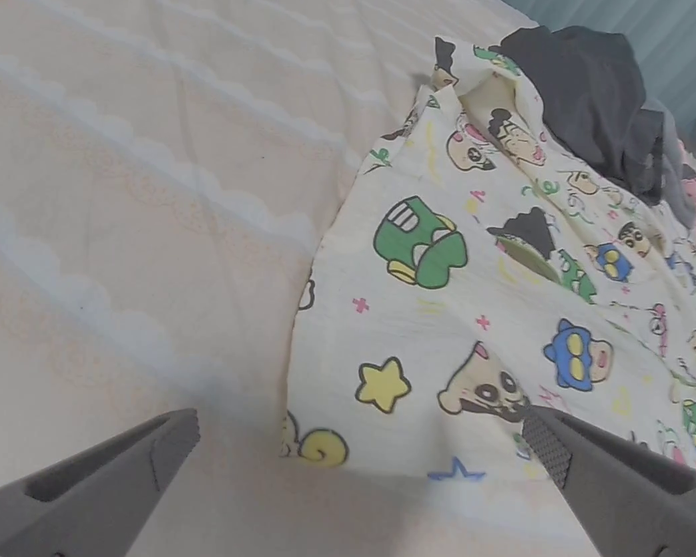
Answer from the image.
- Between the point at (392, 177) and the point at (168, 362), which is at greater depth?
a. the point at (392, 177) b. the point at (168, 362)
- a. the point at (392, 177)
- Between the point at (623, 25) and the point at (127, 331), which is at greater depth?
a. the point at (623, 25) b. the point at (127, 331)
- a. the point at (623, 25)
- Between the point at (157, 293) and the point at (530, 146), which is at greater depth?
a. the point at (530, 146) b. the point at (157, 293)
- a. the point at (530, 146)
- How much distance lies between the point at (203, 528) and the point at (392, 177), point to point?
a. 7.2 inches b. 10.7 inches c. 4.9 inches
- a. 7.2 inches
